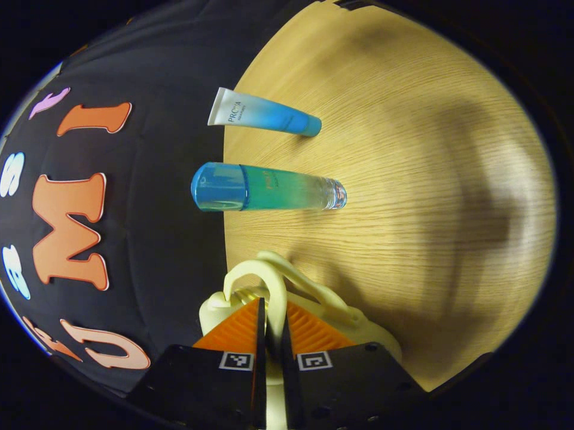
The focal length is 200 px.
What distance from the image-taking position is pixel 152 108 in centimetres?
40.4

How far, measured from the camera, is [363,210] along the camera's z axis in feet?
0.586

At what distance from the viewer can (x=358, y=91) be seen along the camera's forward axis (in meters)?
0.165

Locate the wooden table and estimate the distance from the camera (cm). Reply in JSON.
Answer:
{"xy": [425, 196], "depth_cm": 12.6}

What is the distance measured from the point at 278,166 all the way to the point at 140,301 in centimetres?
52.4

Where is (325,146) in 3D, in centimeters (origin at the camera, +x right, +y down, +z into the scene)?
(4.9, -9.5, 21.8)

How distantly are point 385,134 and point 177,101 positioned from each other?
2.186 ft

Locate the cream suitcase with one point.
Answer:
[359,325]

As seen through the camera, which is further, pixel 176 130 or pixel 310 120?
pixel 176 130

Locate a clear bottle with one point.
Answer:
[269, 188]

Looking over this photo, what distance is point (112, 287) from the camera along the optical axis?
0.317 metres

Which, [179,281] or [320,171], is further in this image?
[179,281]

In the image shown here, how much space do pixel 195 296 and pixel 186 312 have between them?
6.4 centimetres

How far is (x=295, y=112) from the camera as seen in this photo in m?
0.194

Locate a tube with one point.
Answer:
(263,115)

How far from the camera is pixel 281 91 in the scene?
29.3 centimetres

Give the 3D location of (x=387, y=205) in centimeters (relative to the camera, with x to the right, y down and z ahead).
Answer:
(9.1, -1.0, 15.6)

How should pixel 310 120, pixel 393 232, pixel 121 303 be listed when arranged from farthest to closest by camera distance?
1. pixel 121 303
2. pixel 310 120
3. pixel 393 232

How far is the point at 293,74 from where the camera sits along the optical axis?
0.260 meters

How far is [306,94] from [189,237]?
1.582 feet

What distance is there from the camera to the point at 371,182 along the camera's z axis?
170 mm
